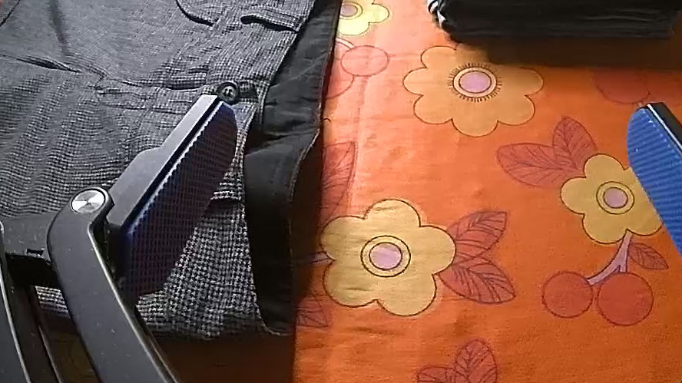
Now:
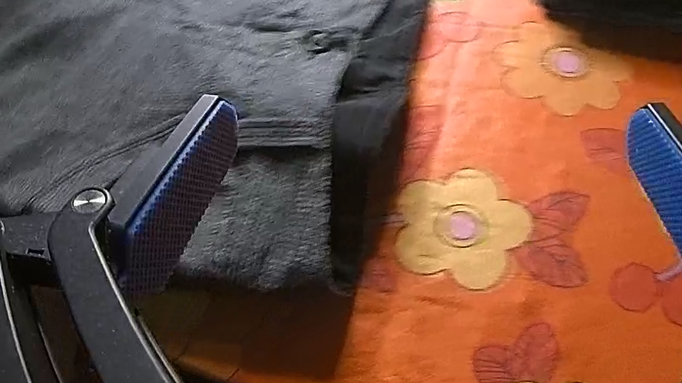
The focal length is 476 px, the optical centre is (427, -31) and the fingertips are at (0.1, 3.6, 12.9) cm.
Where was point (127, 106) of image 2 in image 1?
[62, 175]
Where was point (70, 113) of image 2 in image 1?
[12, 188]
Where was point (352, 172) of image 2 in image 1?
[266, 219]
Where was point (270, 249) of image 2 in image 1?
[207, 300]
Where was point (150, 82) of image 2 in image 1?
[79, 150]
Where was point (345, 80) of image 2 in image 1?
[254, 130]
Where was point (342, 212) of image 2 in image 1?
[266, 258]
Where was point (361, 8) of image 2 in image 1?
[268, 54]
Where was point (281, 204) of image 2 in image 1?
[210, 256]
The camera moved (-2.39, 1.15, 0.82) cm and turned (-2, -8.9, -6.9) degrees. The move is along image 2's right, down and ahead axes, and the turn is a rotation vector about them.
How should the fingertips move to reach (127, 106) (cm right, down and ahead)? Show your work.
Same point in image 1: (62, 175)
Lens distortion: too large to triangulate
Estimated depth ≈ 24.4 cm
Right of the camera ≈ -18.7 cm
Down from the camera ≈ 8.5 cm
Offset = (right, down, depth) − fingertips = (-18.7, 8.5, 24.4) − (0.1, 3.6, 12.9) = (-18.8, 4.9, 11.5) cm
Would closing now pinch that exact spot? no
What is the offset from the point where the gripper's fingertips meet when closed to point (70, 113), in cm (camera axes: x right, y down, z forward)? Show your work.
Same point in image 1: (12, 188)
Lens distortion: too large to triangulate
Estimated depth ≈ 23.0 cm
Right of the camera ≈ -22.8 cm
Down from the camera ≈ 9.2 cm
Offset = (right, down, depth) − fingertips = (-22.8, 9.2, 23.0) − (0.1, 3.6, 12.9) = (-22.9, 5.6, 10.1) cm
Would closing now pinch that exact spot? no
